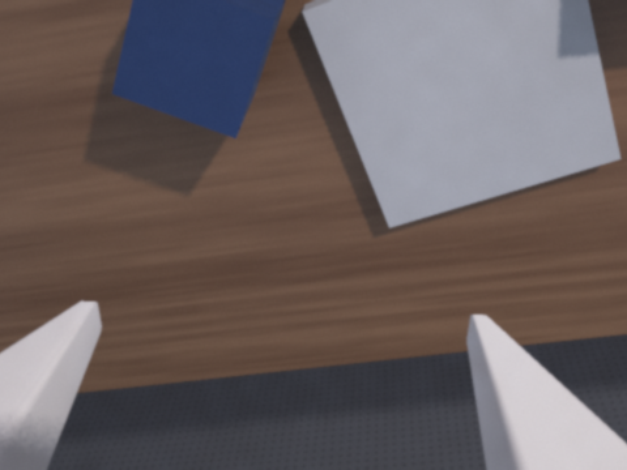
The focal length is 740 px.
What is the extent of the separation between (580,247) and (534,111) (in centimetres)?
6.5

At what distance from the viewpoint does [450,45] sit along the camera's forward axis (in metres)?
0.233

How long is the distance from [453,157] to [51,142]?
146 mm

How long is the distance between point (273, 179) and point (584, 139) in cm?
11.1

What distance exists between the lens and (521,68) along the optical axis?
0.235m

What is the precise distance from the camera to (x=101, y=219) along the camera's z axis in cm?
29.0

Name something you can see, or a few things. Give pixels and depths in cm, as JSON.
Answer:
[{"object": "cube", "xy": [197, 58], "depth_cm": 21.2}, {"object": "tile", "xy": [465, 95], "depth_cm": 24.1}]

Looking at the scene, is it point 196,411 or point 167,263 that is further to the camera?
point 196,411

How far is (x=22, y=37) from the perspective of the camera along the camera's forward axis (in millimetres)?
254

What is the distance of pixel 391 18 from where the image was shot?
0.755ft

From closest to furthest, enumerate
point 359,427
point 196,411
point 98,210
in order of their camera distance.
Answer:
point 98,210 < point 359,427 < point 196,411

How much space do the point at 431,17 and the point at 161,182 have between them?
0.382 feet

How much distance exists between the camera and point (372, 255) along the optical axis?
28.8cm

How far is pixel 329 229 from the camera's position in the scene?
0.283m

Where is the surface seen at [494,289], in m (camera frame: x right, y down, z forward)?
(0.072, 0.022, 0.291)

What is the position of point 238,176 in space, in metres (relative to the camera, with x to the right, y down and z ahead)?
(-0.028, -0.022, 0.275)

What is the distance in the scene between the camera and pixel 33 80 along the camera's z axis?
262mm

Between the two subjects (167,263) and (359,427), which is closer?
(167,263)
